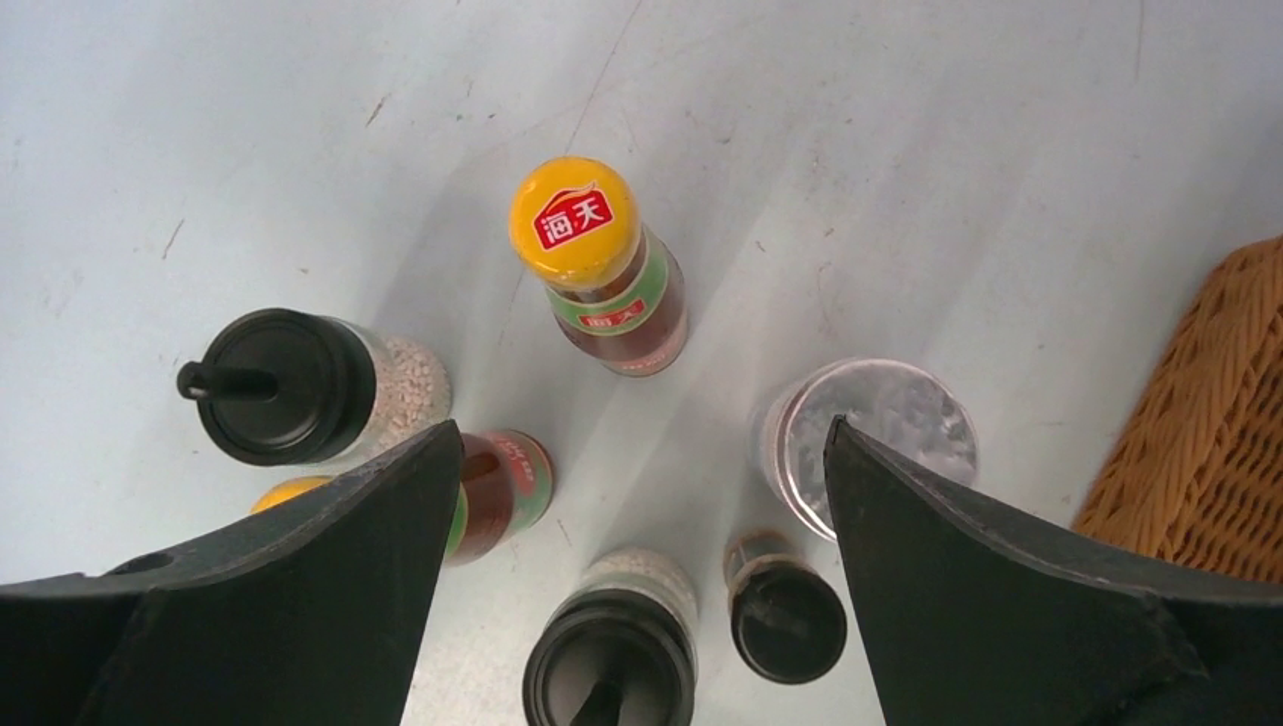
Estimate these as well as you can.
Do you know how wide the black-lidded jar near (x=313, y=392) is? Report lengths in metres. 0.057 m
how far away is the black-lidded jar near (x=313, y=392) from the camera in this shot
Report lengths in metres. 0.244 m
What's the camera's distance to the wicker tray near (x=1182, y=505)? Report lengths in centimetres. 26.5 cm
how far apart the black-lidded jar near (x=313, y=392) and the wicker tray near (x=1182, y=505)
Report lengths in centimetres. 34.9 cm
